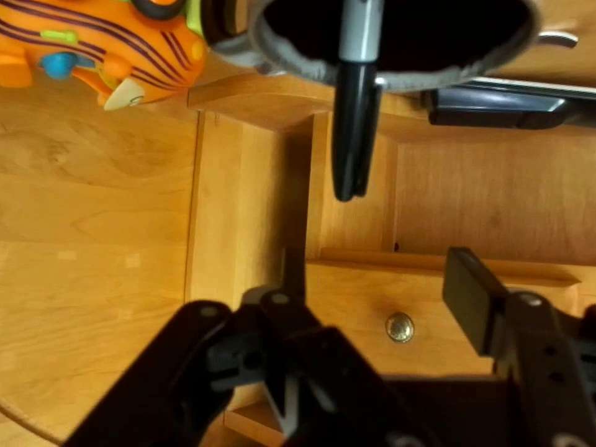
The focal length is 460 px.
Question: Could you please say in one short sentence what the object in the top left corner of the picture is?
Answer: It is a colourful striped toy.

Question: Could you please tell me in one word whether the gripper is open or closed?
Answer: Open

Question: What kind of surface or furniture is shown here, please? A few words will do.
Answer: Light wooden furniture

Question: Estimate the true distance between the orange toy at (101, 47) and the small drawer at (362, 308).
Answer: 25.0cm

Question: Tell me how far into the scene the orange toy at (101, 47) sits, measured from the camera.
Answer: 22.3cm

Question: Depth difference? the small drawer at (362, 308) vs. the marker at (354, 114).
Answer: 21.6cm

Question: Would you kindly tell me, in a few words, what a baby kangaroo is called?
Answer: A joey

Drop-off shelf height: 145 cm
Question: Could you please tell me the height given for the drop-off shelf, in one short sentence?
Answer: The drop-off shelf height is 145 cm.

